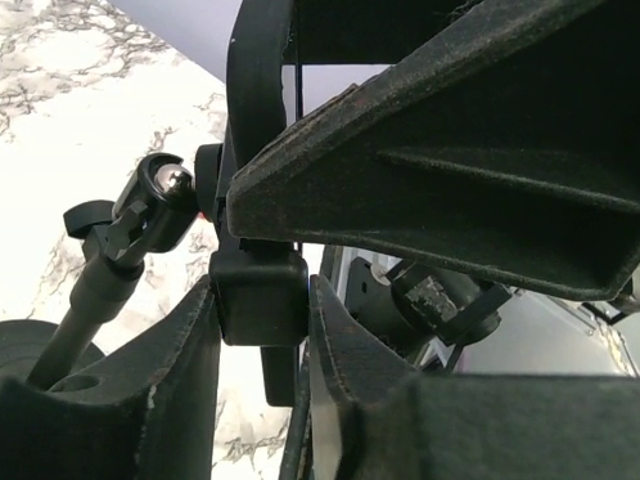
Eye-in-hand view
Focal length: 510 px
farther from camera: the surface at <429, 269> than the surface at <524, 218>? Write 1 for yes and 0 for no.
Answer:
1
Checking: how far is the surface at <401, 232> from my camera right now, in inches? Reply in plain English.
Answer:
The estimated depth of the surface at <401, 232> from the camera is 4.2 in.
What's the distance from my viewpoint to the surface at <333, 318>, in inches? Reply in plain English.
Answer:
Measured from the camera, the surface at <333, 318> is 4.3 in away.
